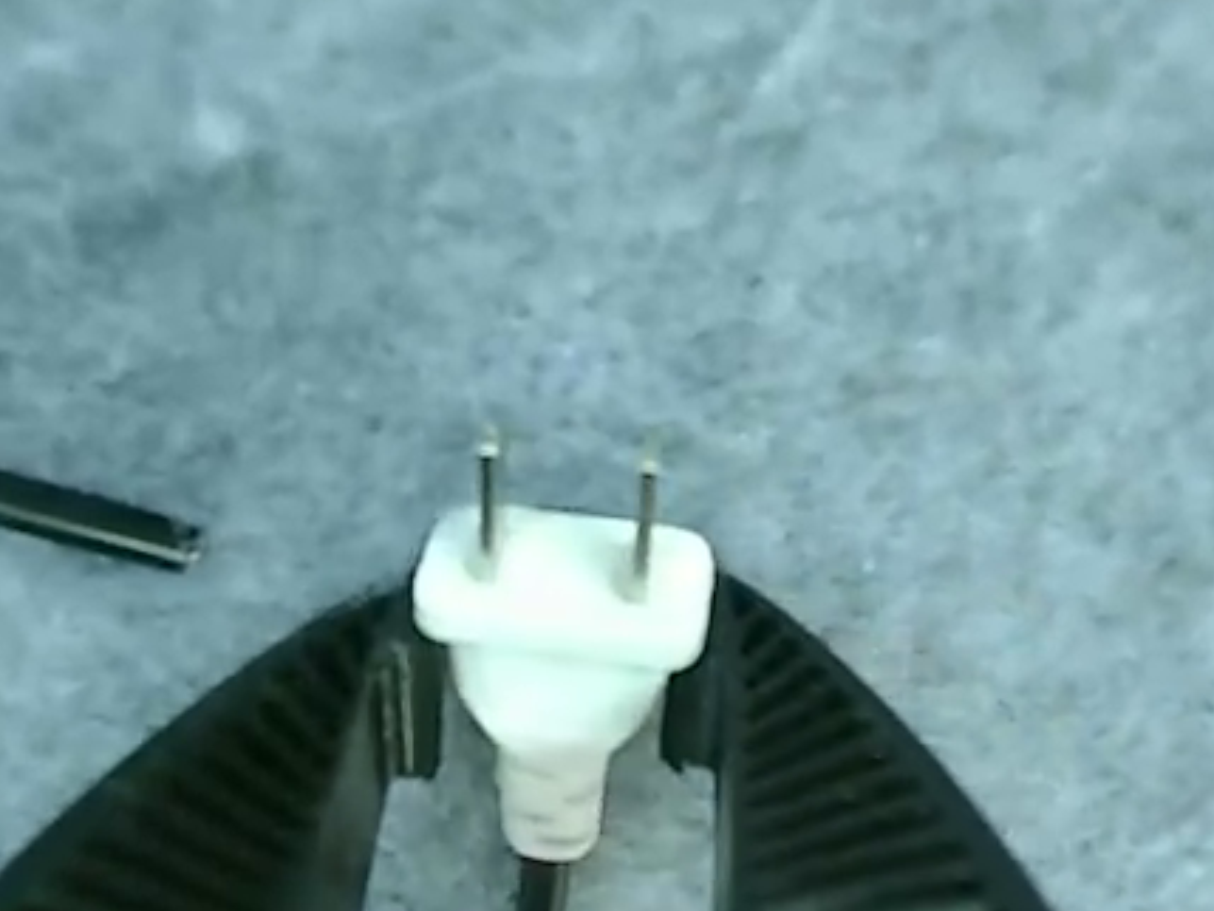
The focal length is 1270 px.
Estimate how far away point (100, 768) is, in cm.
12.6
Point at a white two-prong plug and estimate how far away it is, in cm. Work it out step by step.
Location: (570, 615)
Edge pixels: (419, 567), (658, 697)
Apparent size = √((658 − 419)² + (697 − 567)²) = 272 px
Real size ≈ 2.4 cm
Distance = focal length × real size ÷ apparent size = 1270 × 2.4 ÷ 272 = 11.2 cm
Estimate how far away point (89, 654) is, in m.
0.119
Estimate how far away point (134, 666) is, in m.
0.120
